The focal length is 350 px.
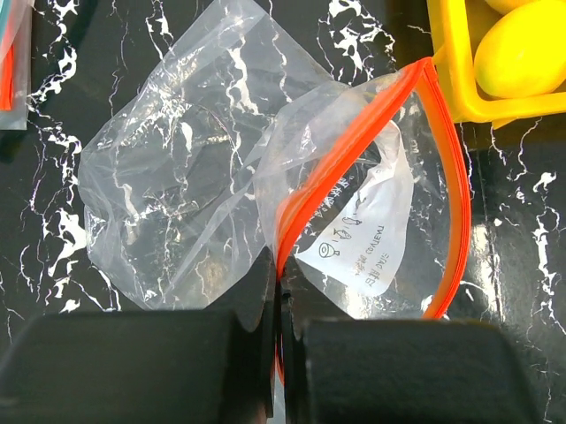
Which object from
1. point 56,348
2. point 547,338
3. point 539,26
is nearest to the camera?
point 56,348

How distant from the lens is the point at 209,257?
0.952 ft

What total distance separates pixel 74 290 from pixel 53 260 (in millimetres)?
32

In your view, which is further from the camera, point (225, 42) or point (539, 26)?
point (225, 42)

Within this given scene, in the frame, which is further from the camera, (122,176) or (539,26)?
(122,176)

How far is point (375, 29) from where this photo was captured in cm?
29.6

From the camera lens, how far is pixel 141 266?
0.291m

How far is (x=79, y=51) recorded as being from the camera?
30.2 cm

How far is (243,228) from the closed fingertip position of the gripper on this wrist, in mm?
146

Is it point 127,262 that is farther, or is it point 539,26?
point 127,262

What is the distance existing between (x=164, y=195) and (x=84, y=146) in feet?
0.276

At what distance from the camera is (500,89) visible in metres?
0.214

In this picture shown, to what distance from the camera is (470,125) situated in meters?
0.290

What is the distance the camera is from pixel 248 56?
11.72 inches

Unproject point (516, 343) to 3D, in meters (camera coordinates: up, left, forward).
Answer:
(-0.106, -0.191, 0.282)

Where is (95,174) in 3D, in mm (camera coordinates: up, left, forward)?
(35, 163, 296)

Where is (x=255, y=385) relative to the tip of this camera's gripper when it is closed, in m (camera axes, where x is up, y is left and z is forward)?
(-0.010, 0.003, -0.091)

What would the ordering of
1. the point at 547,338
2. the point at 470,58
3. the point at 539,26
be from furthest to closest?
the point at 547,338
the point at 470,58
the point at 539,26

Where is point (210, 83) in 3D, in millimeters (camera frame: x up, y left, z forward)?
(114, 64, 297)

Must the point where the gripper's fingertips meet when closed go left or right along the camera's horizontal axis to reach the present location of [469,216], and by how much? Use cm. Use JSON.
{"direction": "right", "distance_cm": 9.6}

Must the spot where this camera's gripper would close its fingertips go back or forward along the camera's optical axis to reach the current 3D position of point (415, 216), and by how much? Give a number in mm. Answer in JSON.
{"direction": "forward", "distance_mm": 139}

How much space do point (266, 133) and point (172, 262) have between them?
0.442 ft

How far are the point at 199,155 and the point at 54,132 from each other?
0.130 m

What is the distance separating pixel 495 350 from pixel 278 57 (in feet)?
0.998

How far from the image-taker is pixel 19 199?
0.297m

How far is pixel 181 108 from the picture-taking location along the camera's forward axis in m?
0.297

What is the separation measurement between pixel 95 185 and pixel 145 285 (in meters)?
0.098
